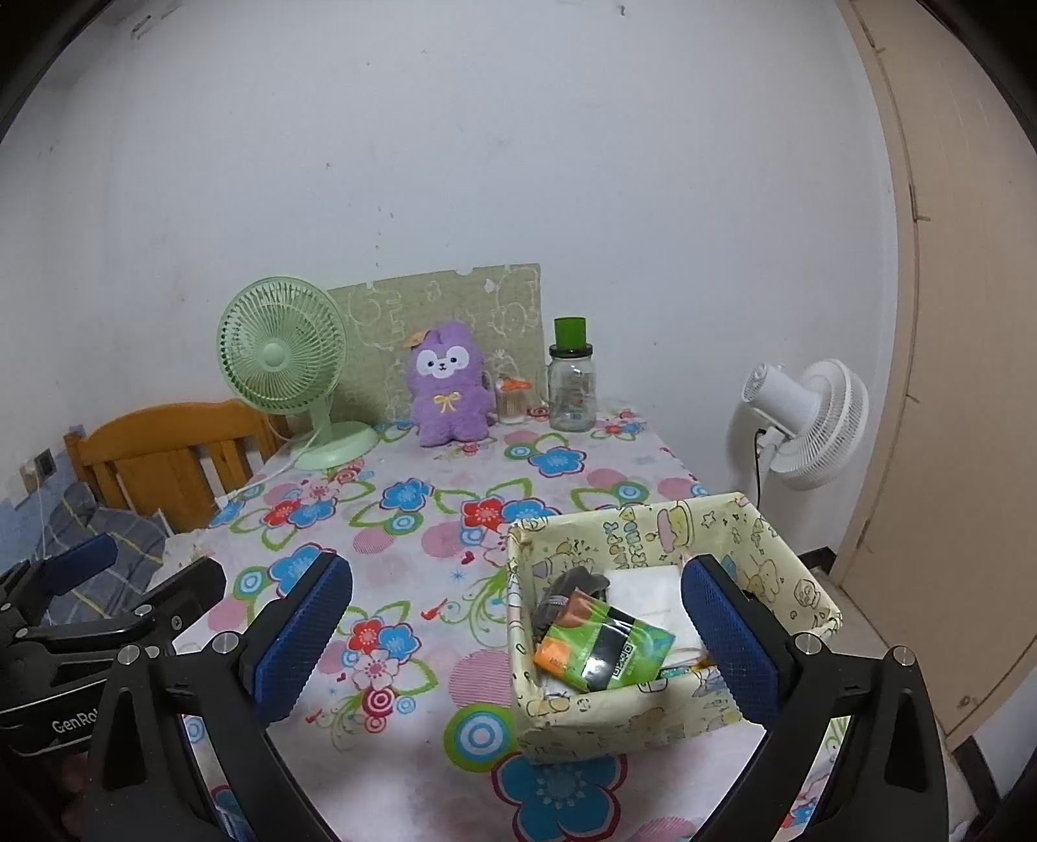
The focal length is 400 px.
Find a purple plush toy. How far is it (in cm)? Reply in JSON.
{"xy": [452, 401], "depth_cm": 64.3}
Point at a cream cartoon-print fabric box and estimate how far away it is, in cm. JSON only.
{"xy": [664, 712], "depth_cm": 15.5}
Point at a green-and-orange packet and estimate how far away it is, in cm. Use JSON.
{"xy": [595, 647], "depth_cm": 21.2}
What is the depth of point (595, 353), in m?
0.760
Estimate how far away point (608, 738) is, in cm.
16.3
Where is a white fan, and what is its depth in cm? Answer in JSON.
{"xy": [818, 416], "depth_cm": 61.4}
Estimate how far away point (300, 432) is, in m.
0.780
